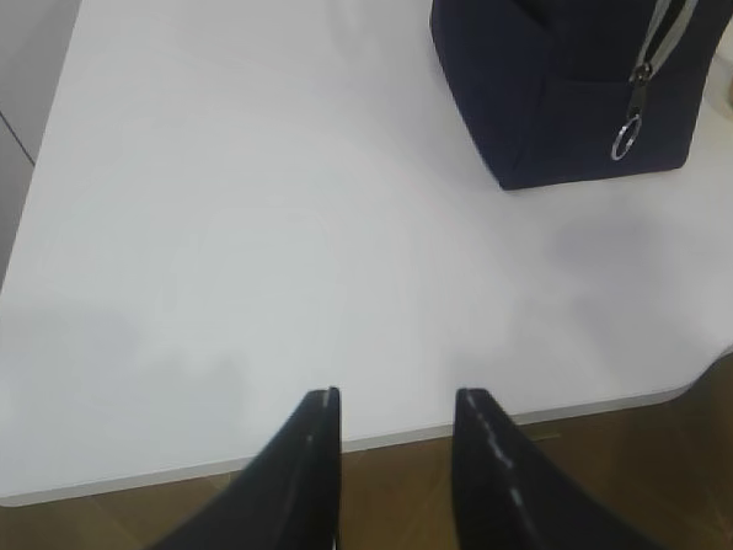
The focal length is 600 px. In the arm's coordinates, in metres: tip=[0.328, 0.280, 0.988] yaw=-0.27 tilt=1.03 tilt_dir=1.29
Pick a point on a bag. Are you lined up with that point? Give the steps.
Bag: at (576, 89)
Where the gripper would land if lowered straight down: below the picture
Gap right in the picture ≈ 0.114 m
Gap up in the picture ≈ 0.270 m
Picture right, in the arm's axes = (cos(yaw), sin(yaw)) = (cos(-0.27), sin(-0.27)) = (0.964, -0.267)
Picture up, in the arm's axes = (-sin(yaw), cos(yaw)) = (0.267, 0.964)
Move = gap right × picture right + gap up × picture up = 0.114 × (0.964, -0.267) + 0.270 × (0.267, 0.964) = (0.182, 0.230) m
Goal = tip + move = (0.328, 0.280) + (0.182, 0.230) = (0.510, 0.510) m
Length of the move = √(0.182² + 0.230²) = 0.293 m
Lined up (within 0.02 m)? 0.293 ≥ 0.02, so no
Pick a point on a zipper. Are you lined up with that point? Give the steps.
Zipper: at (649, 64)
Where the gripper would land if lowered straight down: below the picture
Gap right in the picture ≈ 0.156 m
Gap up in the picture ≈ 0.278 m
Picture right, in the arm's axes = (cos(yaw), sin(yaw)) = (cos(-0.27), sin(-0.27)) = (0.964, -0.267)
Picture up, in the arm's axes = (-sin(yaw), cos(yaw)) = (0.267, 0.964)
Move = gap right × picture right + gap up × picture up = 0.156 × (0.964, -0.267) + 0.278 × (0.267, 0.964) = (0.225, 0.226) m
Goal = tip + move = (0.328, 0.280) + (0.225, 0.226) = (0.553, 0.506) m
Length of the move = √(0.225² + 0.226²) = 0.319 m
Lined up (within 0.02 m)? 0.319 ≥ 0.02, so no
